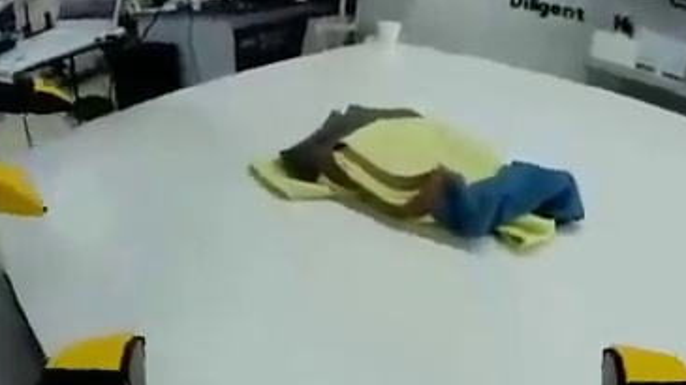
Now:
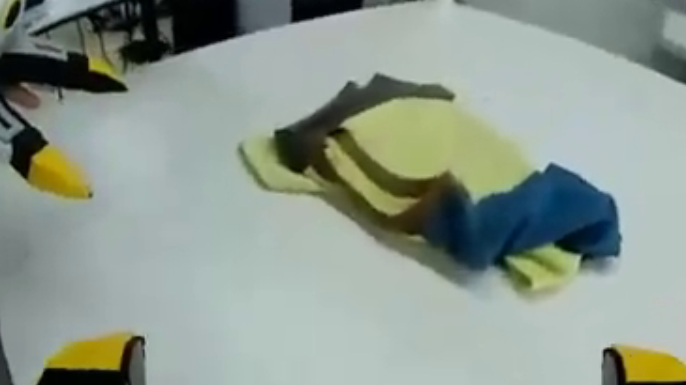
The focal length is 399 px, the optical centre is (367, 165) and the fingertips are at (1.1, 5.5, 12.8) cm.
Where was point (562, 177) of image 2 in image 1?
[526, 167]
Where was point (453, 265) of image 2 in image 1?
[455, 236]
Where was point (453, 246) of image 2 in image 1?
[456, 221]
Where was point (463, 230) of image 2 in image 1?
[463, 206]
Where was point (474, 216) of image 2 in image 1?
[470, 195]
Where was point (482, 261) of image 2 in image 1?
[480, 230]
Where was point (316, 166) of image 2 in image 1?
[328, 174]
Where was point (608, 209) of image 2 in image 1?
[568, 182]
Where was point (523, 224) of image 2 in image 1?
[505, 200]
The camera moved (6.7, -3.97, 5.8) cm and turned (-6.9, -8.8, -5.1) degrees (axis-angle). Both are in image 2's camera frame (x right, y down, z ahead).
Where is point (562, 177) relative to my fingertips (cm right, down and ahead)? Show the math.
Match in image 1: (526, 167)
Lens distortion: too large to triangulate
Depth by eye: about 32.4 cm
Right of the camera: about 17.4 cm
Down from the camera: about 1.0 cm
Offset = (right, down, depth) - fingertips = (17.4, 1.0, 32.4) - (1.1, 5.5, 12.8) = (16.3, -4.5, 19.6) cm
Between the fingers? no
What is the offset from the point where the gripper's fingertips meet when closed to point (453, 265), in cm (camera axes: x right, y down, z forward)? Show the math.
Match in image 1: (455, 236)
Lens distortion: small
With the camera's turn undone = (455, 236) rotated by (6.9, 8.8, 5.1) degrees = (515, 200)
Disparity in y = 200 - 265 = -65 px
Pixels from centre = 200 - 165 = 35 px
Depth = (focal length * move down - pixels from centre * move ahead) / disparity = (399 * (-3.97) - 35 * 5.8) / (-65) = (-1584.03 - 203) / (-65) = -1787.03 / (-65) = 27.5 cm
Right of the camera: about 6.2 cm
Down from the camera: about 7.2 cm
Offset = (right, down, depth) - fingertips = (6.2, 7.2, 27.5) - (1.1, 5.5, 12.8) = (5.1, 1.7, 14.7) cm
Between the fingers? no
